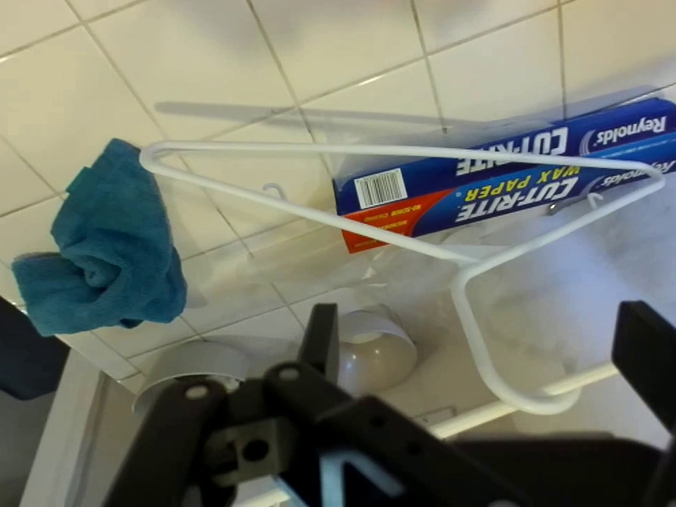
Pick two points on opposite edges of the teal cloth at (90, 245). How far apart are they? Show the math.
Real span ≈ 15.5 cm
Opposite edges: (11, 269), (169, 222)
Apparent span = √((169 - 11)² + (269 - 222)²) = 165 px
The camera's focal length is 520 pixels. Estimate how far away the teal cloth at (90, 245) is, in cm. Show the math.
Distance = focal length · real span / apparent span = 520 · 15.5 / 165 = 48.8 cm
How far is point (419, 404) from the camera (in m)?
0.617
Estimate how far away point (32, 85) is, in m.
0.386
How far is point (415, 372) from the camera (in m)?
0.647
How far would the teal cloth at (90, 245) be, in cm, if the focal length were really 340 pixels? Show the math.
Distance = focal length · real span / apparent span = 340 · 15.5 / 165 = 31.9 cm
